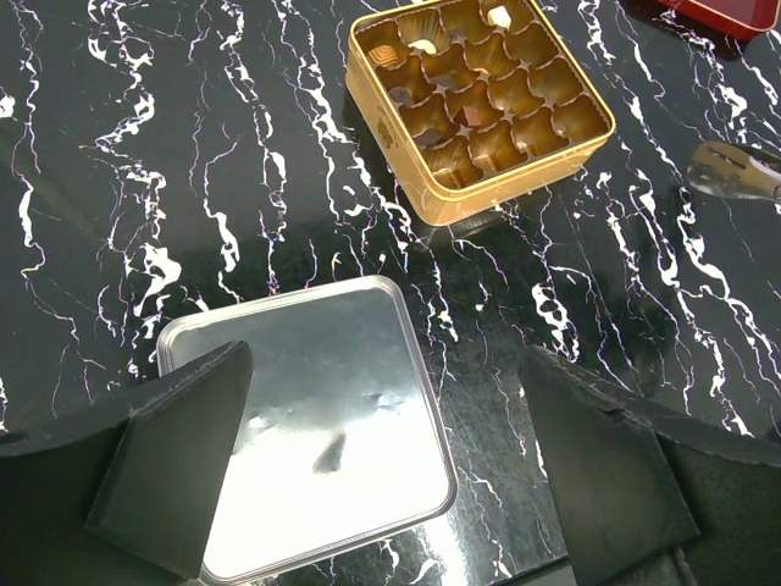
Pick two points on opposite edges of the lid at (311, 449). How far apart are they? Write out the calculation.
Physical size ≈ 18.8 cm
Opposite edges: (276, 297), (335, 553)
Size in pixels = sqrt((335 - 276)^2 + (553 - 297)^2) = 263 px
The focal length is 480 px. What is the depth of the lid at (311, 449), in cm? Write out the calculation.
Distance from the camera = focal length * physical size / size in pixels = 480 * 18.8 / 263 = 34.3 cm
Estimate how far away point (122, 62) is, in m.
0.416
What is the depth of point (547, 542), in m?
0.347
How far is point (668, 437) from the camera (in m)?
0.078
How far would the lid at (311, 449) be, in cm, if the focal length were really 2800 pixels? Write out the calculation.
Distance from the camera = focal length * physical size / size in pixels = 2800 * 18.8 / 263 = 200.2 cm
